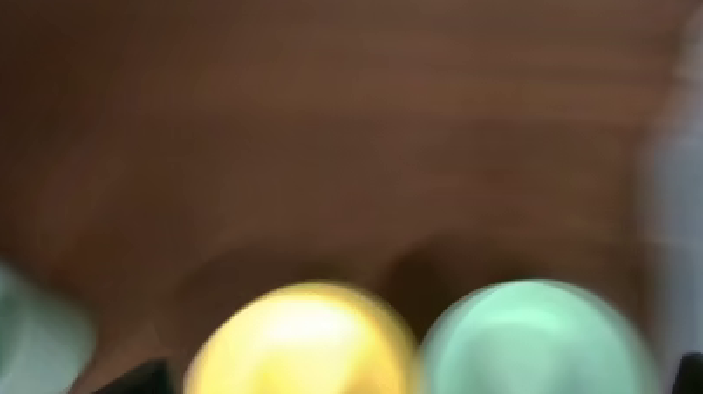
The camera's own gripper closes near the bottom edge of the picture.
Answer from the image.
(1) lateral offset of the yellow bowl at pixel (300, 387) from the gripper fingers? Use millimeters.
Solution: That's 79 mm to the left.
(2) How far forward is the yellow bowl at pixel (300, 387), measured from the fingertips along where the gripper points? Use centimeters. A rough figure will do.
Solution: Estimated 18 cm.
